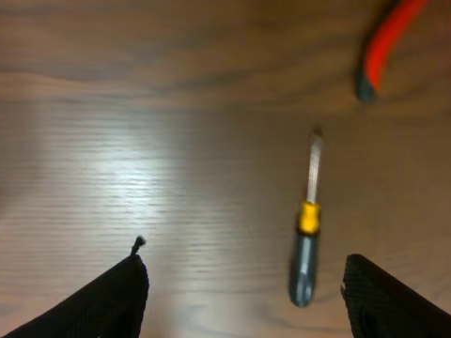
Measured against the claw, the screwdriver located at <303, 268> lies right.
Counting only the direction the gripper points, the screwdriver located at <303, 268> is ahead of the jaw tips by 4 in.
